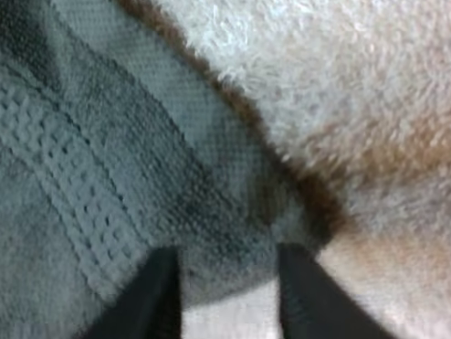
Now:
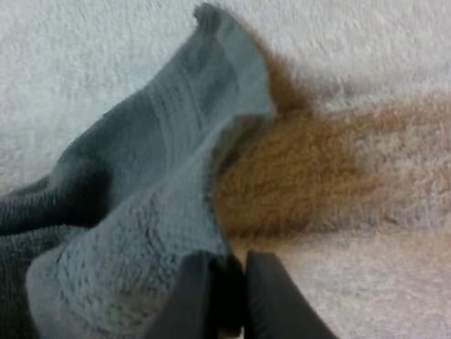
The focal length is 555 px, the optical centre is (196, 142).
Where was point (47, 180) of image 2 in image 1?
out of view
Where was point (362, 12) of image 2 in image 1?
out of view
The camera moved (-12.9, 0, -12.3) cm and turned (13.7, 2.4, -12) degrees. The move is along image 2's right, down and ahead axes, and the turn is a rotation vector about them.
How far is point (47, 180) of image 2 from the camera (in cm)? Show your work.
In image 1: out of view, so can't triangulate
Depth: about 39.9 cm
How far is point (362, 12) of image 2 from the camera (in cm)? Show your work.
In image 1: out of view, so can't triangulate
Depth: about 29.6 cm
